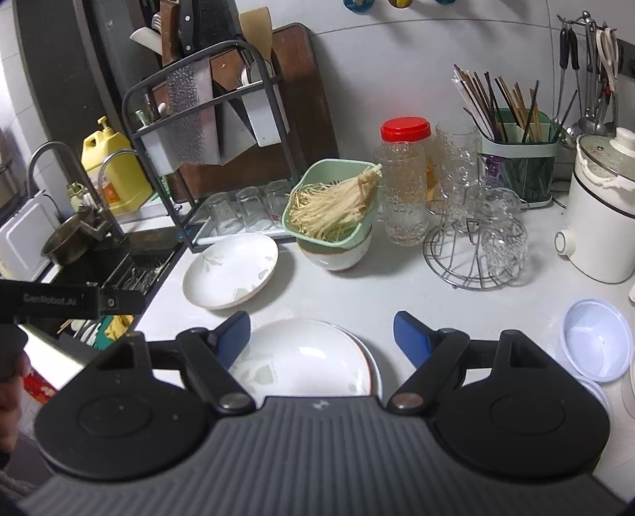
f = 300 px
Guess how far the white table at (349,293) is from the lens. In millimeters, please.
424 mm
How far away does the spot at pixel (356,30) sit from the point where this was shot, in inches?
16.8 in
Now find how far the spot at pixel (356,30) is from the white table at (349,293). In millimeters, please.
460 mm
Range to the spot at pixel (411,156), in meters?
0.445 m
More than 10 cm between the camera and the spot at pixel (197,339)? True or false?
False
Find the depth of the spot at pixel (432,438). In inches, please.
1.7 in
